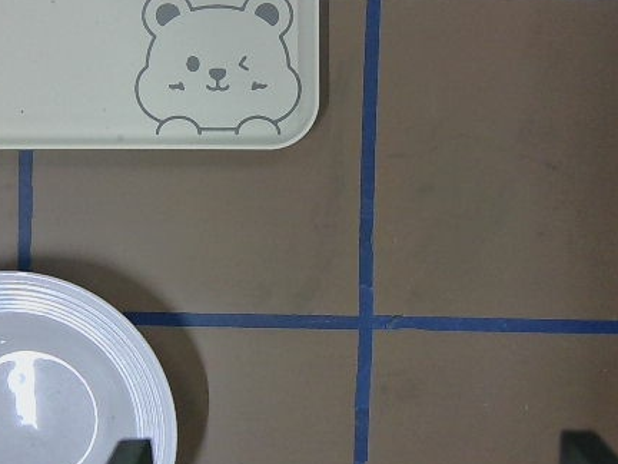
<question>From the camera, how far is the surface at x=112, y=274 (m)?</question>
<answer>I'd estimate 0.477 meters.</answer>
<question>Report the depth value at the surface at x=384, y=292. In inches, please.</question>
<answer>It's 18.9 inches away.</answer>
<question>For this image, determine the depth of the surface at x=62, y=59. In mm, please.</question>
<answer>About 460 millimeters from the camera.</answer>
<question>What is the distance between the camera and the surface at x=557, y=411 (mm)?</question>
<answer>Around 488 millimeters.</answer>
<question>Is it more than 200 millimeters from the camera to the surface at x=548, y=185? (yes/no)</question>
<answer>Yes</answer>
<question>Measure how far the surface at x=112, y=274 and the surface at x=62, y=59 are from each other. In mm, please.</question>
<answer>Looks like 155 millimeters.</answer>
